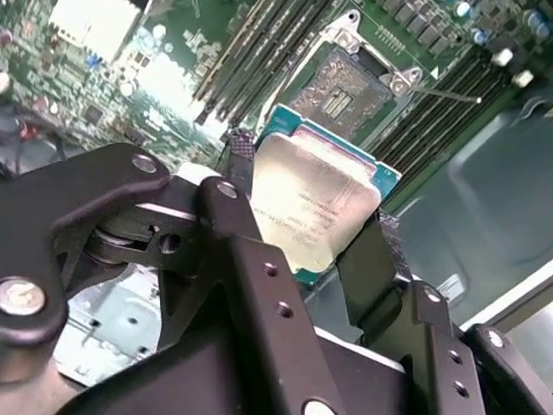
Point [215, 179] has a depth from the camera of 11.2 centimeters.
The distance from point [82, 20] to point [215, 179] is 23.8 centimeters.
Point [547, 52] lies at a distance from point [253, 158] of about 25.8 centimeters.
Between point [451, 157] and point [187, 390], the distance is 31.2 centimeters.
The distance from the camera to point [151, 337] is 32.2 centimeters.
